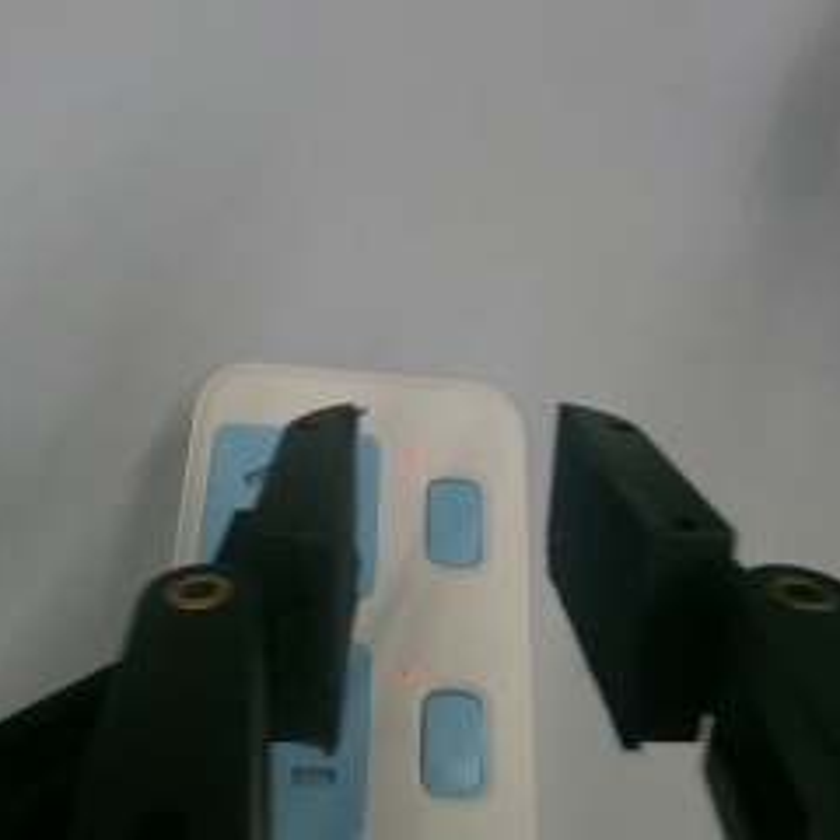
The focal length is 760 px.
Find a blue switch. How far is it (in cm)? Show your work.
Pixel: (453, 726)
Opposite edges: (453, 691), (453, 796)
Apparent size = 796 - 691 = 105 px
Actual size: about 1.8 cm
Distance from the camera = focal length * actual size / apparent size = 760 * 1.8 / 105 = 13.0 cm
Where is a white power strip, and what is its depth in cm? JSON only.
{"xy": [428, 775], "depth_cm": 14.0}
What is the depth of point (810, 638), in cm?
6.3
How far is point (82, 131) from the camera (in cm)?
21.8
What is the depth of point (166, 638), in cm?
6.6
